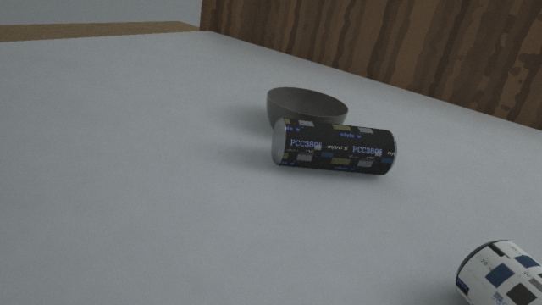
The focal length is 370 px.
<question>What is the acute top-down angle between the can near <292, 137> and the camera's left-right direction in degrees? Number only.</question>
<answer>7</answer>
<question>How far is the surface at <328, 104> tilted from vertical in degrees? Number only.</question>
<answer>9</answer>
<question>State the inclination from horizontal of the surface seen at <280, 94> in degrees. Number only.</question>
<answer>83</answer>
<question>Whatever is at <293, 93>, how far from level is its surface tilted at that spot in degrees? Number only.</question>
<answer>84</answer>
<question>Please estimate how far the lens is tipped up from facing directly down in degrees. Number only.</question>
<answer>64</answer>
